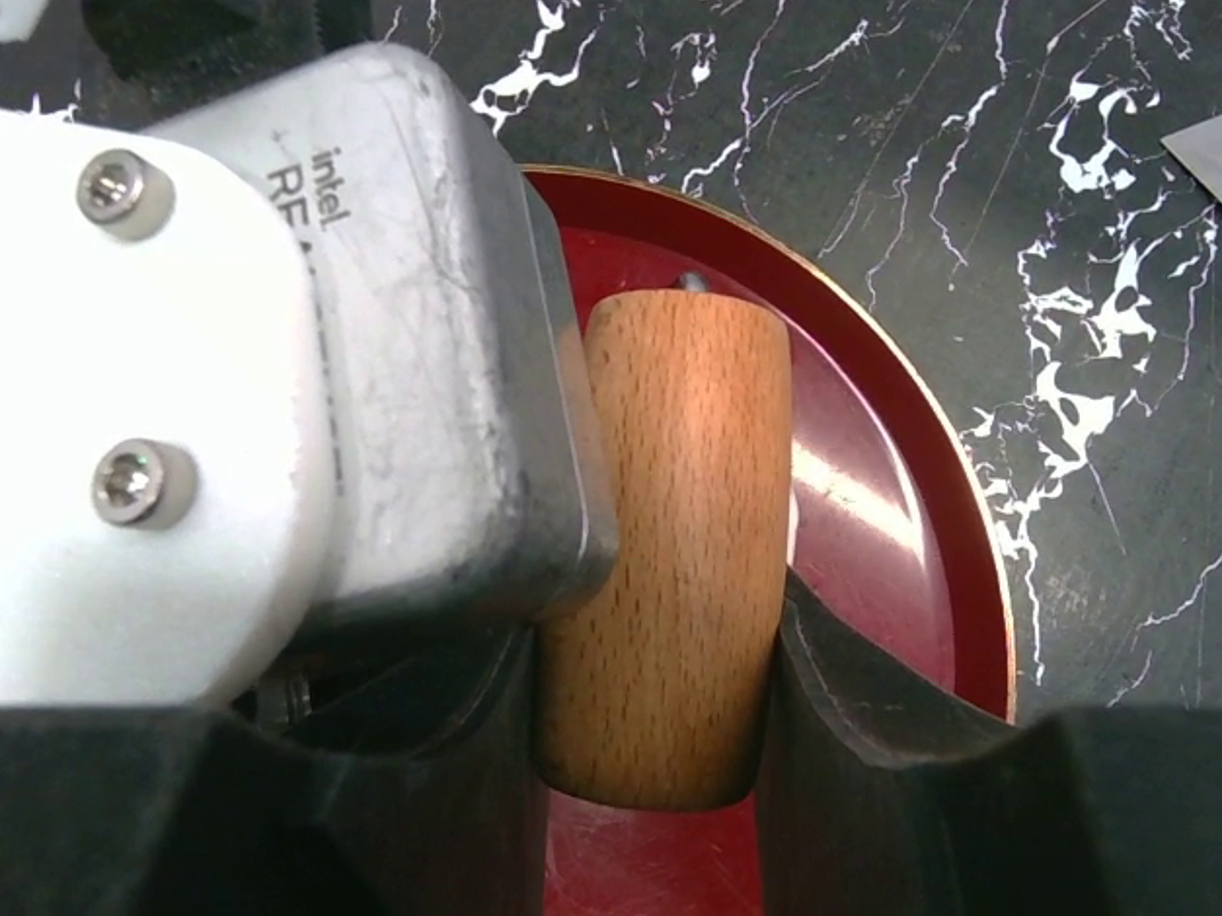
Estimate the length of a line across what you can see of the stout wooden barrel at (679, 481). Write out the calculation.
Actual size ~ 6.7 cm
Edge pixels: (630, 807), (709, 291)
Size in the image = sqrt((709 - 630)**2 + (807 - 291)**2) = 522 px
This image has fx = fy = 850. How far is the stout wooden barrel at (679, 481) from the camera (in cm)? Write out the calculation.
Distance from the camera = focal length * actual size / size in the image = 850 * 6.7 / 522 = 10.9 cm
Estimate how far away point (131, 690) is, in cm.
5.3
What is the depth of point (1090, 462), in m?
0.27
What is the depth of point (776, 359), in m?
0.12
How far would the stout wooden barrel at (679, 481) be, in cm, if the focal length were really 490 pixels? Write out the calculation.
Distance from the camera = focal length * actual size / size in the image = 490 * 6.7 / 522 = 6.3 cm
